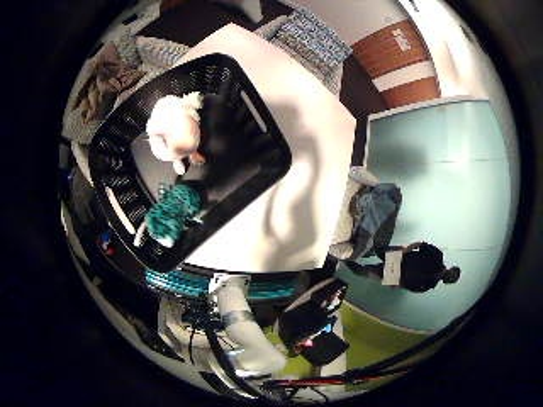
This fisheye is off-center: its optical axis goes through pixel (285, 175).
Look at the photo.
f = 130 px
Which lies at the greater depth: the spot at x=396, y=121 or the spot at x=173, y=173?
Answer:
The spot at x=396, y=121
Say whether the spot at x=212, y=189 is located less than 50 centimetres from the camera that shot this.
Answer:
Yep
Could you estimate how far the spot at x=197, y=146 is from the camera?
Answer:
23.3 centimetres
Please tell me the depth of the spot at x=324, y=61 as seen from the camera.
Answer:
97.7 centimetres
